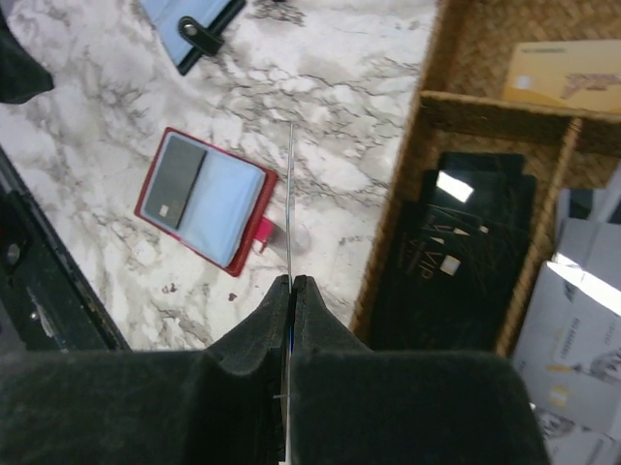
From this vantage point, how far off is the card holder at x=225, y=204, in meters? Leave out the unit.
0.349
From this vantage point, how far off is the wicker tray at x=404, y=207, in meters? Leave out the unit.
0.267
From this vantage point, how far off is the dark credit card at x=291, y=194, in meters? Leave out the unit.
0.332
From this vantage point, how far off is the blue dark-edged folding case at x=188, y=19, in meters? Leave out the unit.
0.358
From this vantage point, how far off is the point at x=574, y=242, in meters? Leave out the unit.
0.223
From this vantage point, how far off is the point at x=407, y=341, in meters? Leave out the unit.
0.259
